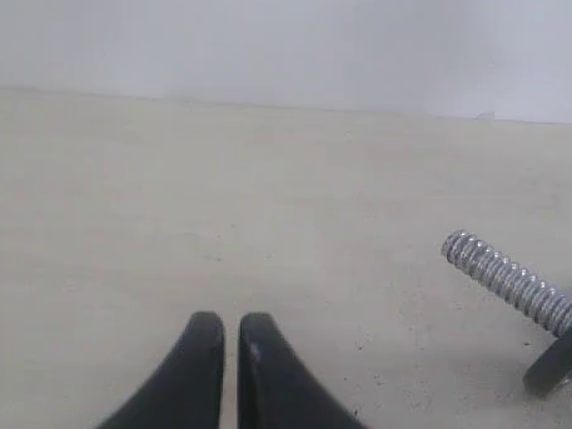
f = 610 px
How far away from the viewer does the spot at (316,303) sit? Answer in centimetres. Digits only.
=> 42.2
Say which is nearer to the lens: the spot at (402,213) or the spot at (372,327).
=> spot at (372,327)
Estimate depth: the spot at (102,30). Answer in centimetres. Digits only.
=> 61.6
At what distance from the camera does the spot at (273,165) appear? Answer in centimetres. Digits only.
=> 58.0
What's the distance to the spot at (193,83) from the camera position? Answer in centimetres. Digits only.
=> 66.3
